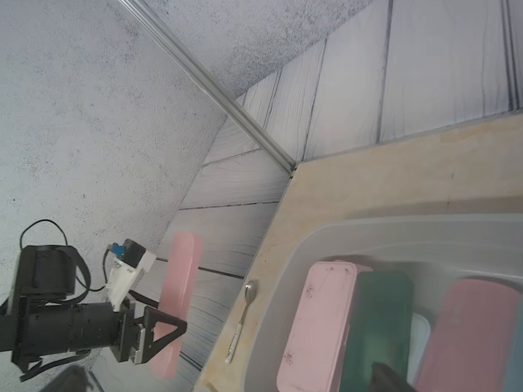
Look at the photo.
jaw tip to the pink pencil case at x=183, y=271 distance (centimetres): 38.9
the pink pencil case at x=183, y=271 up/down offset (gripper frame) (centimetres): down by 21.7
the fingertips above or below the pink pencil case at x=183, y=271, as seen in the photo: below
